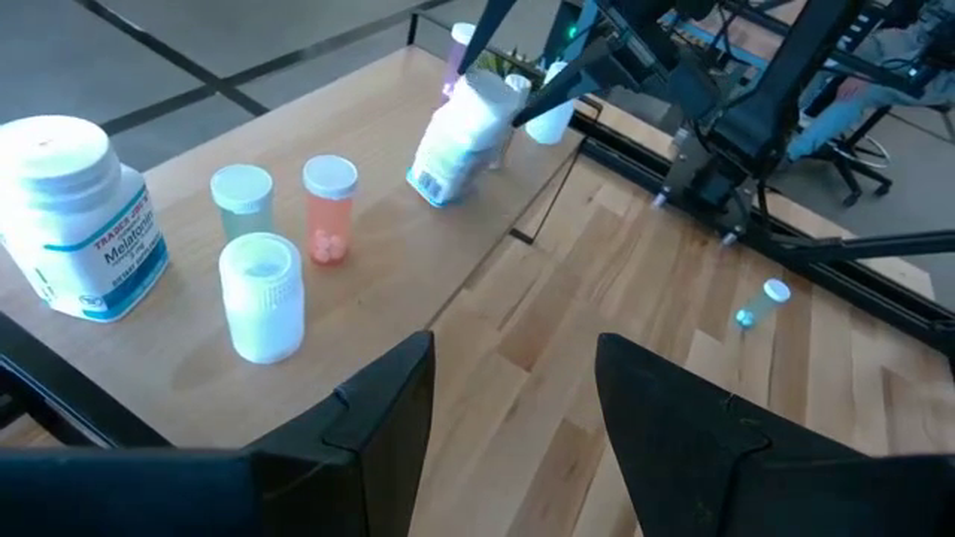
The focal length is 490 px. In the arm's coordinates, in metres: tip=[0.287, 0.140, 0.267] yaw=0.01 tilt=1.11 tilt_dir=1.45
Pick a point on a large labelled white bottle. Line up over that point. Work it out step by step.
Large labelled white bottle: pixel (67, 217)
Where the gripper would land: (428, 522)
Gap right in the picture ≈ -0.157 m
Gap up in the picture ≈ 0.080 m
Picture right, in the arm's axes = (cos(yaw), sin(yaw)) = (cos(0.01), sin(0.01)) = (1.000, 0.010)
Picture up, in the arm's axes = (-sin(yaw), cos(yaw)) = (-0.010, 1.000)
Move = gap right · picture right + gap up · picture up = -0.157 · (1.000, 0.010) + 0.080 · (-0.010, 1.000) = (-0.158, 0.078) m
Goal = tip + move = (0.287, 0.140) + (-0.158, 0.078) = (0.129, 0.218) m
Distance to move = √((-0.158)² + 0.078²) = 0.176 m
Already lined up (within 0.02 m)? 0.176 ≥ 0.02, so no
